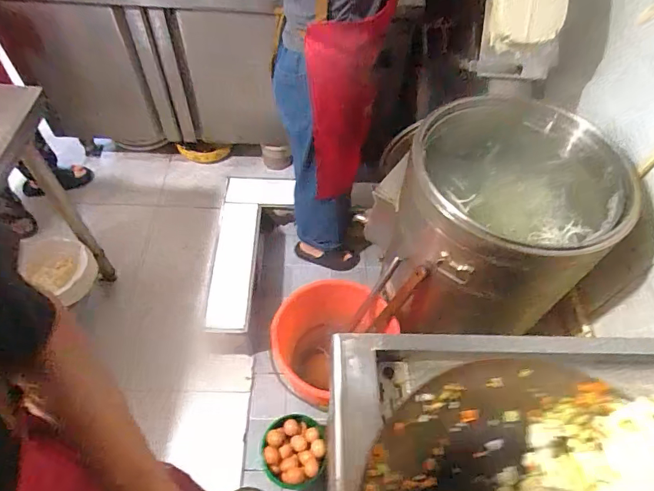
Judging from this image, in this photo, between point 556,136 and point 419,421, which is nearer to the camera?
point 419,421

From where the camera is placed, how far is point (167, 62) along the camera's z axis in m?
1.472

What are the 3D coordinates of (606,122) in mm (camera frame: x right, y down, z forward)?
(742, -326, 1122)

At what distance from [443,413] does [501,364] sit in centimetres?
9.6

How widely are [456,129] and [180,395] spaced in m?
1.180

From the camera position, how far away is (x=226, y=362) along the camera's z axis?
140.8 cm

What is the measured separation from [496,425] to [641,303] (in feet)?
2.428

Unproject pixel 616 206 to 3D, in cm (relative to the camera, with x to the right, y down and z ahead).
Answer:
(66.8, -8.9, 97.1)

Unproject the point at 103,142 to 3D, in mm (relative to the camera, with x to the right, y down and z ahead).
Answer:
(-945, -434, 1774)

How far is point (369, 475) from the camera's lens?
47.5 cm

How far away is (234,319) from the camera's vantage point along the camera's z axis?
167.9 centimetres

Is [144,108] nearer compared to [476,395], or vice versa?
[476,395]

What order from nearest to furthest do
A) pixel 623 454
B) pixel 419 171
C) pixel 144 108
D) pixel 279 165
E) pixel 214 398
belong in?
pixel 623 454 → pixel 419 171 → pixel 214 398 → pixel 144 108 → pixel 279 165

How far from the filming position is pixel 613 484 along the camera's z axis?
0.459m

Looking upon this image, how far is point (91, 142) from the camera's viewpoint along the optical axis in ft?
5.774

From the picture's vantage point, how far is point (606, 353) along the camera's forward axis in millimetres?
717

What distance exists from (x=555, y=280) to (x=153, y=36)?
138.6 centimetres

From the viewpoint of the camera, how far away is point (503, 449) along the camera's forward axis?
546 millimetres

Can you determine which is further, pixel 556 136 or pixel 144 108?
pixel 144 108

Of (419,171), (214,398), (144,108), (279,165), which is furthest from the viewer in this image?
(279,165)

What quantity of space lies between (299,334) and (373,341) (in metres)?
0.738

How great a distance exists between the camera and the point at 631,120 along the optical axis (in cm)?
104.4

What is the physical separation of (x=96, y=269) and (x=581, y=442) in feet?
4.606
